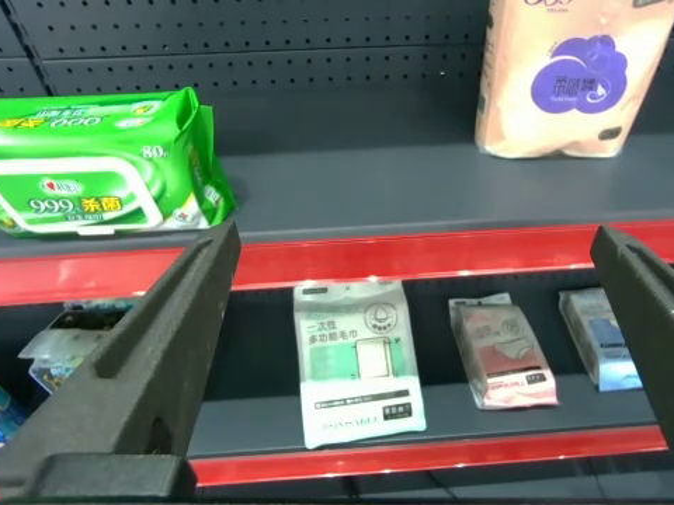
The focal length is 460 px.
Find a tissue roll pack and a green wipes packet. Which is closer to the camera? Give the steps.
Tissue roll pack: pixel (573, 49), depth ≈ 39.3 cm
Green wipes packet: pixel (86, 166), depth ≈ 34.5 cm
Compare the depths: 34.5 < 39.3
Closer: green wipes packet
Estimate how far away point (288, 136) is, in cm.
52.8
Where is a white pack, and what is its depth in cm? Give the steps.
Location: (361, 390)
Opposite edges: (301, 368), (413, 354)
Size in the image = √((413 - 301)² + (368 - 354)²) = 113 px
Physical size ≈ 16.8 cm
Distance from the camera = focal length · physical size / size in the image = 460 · 16.8 / 113 = 68.4 cm
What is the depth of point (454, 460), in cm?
68.0
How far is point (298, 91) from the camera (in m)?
0.62
